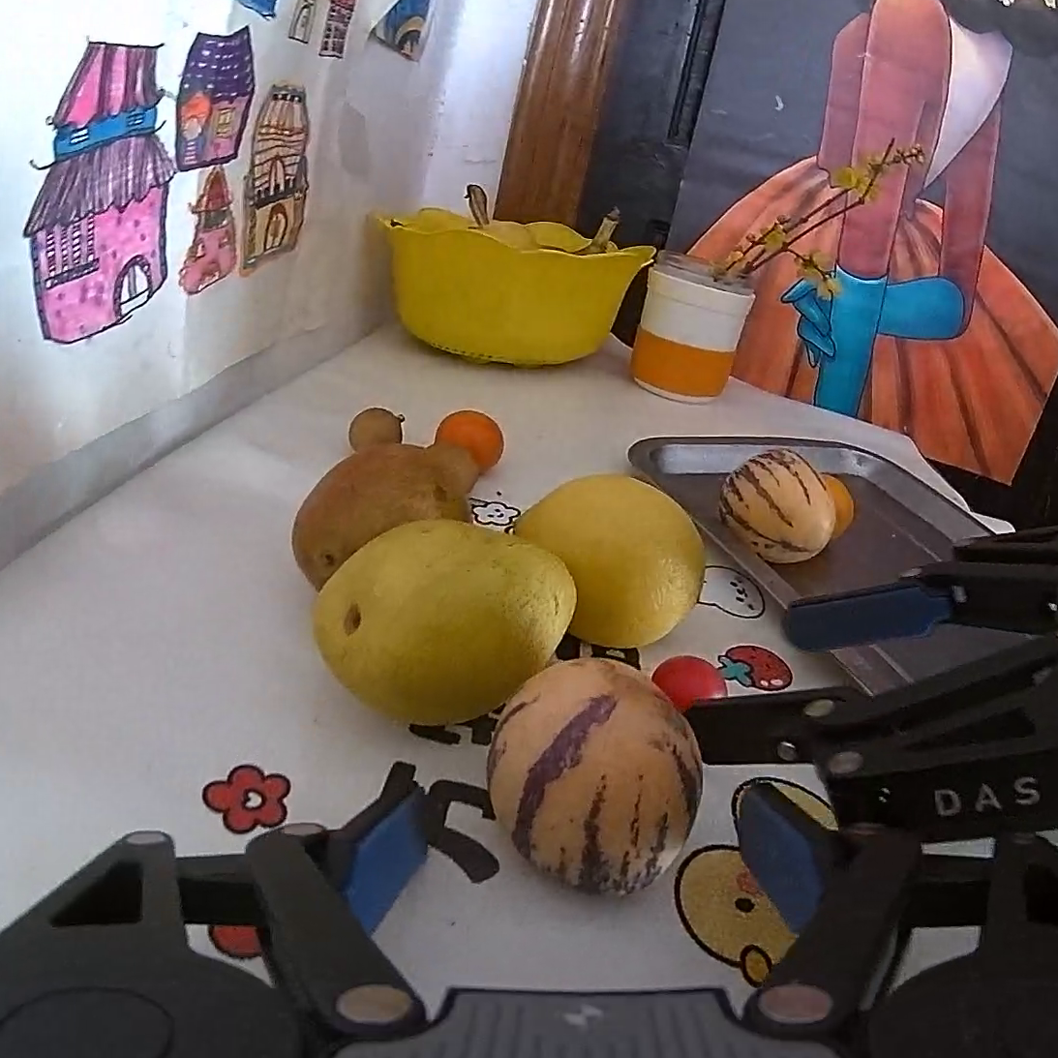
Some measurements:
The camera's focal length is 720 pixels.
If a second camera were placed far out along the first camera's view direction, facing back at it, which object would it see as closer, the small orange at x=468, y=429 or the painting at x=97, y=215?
the small orange
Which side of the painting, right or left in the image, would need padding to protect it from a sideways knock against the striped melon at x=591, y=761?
right
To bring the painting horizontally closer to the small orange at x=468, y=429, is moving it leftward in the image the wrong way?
yes
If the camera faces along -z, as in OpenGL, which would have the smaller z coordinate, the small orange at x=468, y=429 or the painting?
the small orange
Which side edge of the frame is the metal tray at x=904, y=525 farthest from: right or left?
left
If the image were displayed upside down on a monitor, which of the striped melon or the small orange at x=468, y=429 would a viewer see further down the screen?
the small orange
